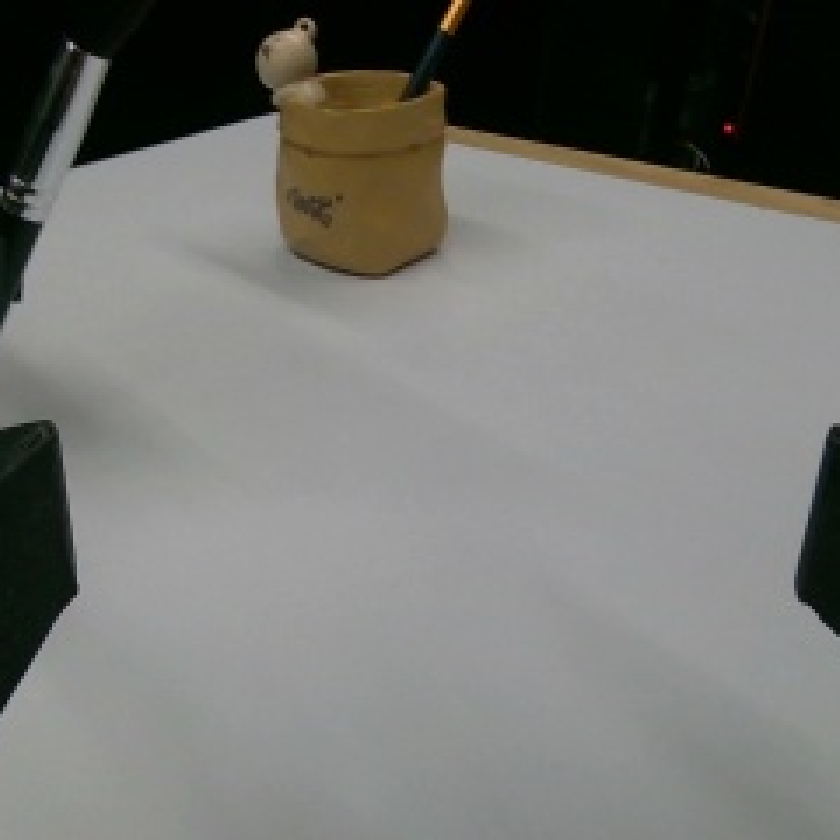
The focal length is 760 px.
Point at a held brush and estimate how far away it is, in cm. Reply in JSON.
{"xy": [47, 141], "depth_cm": 19.0}
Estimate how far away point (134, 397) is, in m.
0.28
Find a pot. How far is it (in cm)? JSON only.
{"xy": [362, 166], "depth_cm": 32.9}
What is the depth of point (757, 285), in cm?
32.9
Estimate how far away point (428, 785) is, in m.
0.15
